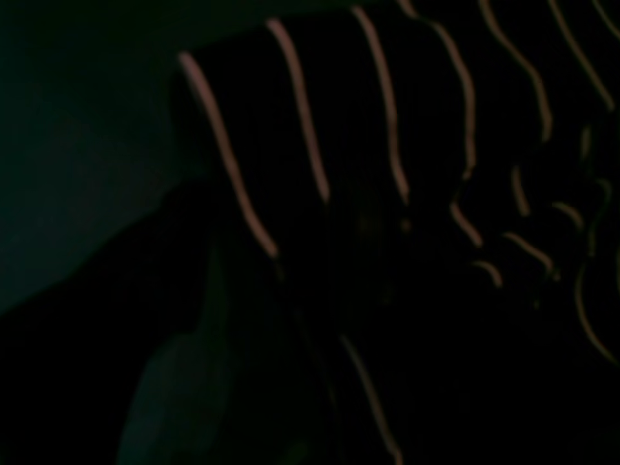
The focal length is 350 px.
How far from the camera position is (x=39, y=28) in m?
0.083

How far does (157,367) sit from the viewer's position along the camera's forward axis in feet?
0.376

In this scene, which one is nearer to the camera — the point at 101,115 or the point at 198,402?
the point at 101,115

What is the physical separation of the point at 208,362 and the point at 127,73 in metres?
0.093

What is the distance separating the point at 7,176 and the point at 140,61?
4.7 cm

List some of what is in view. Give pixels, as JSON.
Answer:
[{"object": "striped t-shirt", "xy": [441, 162]}]

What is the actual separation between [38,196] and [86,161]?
16 mm

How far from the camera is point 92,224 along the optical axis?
97 mm

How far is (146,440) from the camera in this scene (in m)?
0.118

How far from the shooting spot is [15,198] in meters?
0.088

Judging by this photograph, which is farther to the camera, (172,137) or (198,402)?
(198,402)

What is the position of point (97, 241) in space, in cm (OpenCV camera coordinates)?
(-6.3, 0.3, 9.9)

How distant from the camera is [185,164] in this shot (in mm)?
100

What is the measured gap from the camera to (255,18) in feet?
0.335

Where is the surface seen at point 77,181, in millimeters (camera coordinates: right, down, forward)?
(-66, -15, 93)

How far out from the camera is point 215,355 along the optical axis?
0.383 ft

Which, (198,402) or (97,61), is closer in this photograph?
(97,61)

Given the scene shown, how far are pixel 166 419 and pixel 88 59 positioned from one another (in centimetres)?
11.7
